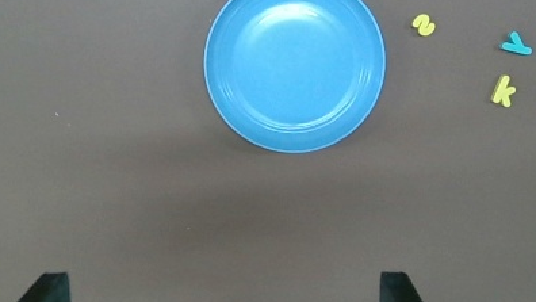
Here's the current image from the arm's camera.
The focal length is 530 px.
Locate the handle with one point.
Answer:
I'd need a view that shows the handle, and this one doesn't.
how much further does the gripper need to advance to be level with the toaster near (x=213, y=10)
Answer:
I'd need a view that shows the toaster, and this one doesn't.
